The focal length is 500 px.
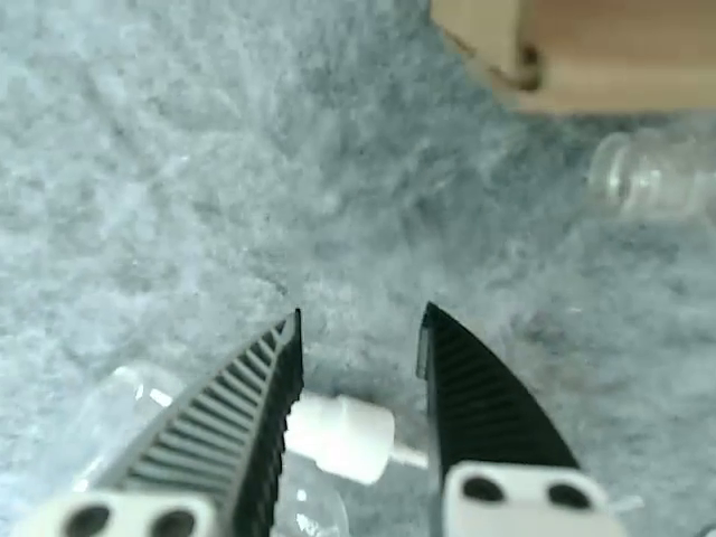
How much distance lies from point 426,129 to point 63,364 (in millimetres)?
127

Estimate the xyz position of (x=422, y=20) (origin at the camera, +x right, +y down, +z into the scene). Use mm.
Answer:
(14, -53, 108)

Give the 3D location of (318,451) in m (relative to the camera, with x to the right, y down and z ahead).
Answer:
(-0.012, 0.055, 0.154)

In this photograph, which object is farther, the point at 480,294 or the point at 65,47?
the point at 480,294

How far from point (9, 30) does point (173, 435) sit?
0.094 metres

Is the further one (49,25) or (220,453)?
(49,25)

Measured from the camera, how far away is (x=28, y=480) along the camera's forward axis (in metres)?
0.180

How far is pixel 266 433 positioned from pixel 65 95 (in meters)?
0.088

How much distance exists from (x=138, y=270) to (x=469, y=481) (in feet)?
0.339

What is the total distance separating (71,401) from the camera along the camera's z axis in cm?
16.1

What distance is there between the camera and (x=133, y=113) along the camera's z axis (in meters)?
0.117

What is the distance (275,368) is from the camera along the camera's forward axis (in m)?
0.108

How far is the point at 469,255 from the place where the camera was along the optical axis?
0.135 m

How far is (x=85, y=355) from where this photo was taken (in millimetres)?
152

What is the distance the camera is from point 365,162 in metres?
0.123

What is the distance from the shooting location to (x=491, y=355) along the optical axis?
11.1cm

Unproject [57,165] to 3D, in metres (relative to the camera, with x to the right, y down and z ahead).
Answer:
(-0.073, -0.025, 0.123)

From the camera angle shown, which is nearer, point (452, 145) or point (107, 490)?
point (107, 490)

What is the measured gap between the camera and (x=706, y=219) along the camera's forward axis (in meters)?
0.131

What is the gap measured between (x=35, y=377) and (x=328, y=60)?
131mm

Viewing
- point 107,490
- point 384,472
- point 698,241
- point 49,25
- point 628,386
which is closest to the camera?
point 107,490

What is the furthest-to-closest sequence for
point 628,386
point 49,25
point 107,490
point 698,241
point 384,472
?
point 384,472, point 628,386, point 698,241, point 49,25, point 107,490

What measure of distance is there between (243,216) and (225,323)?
0.114 ft
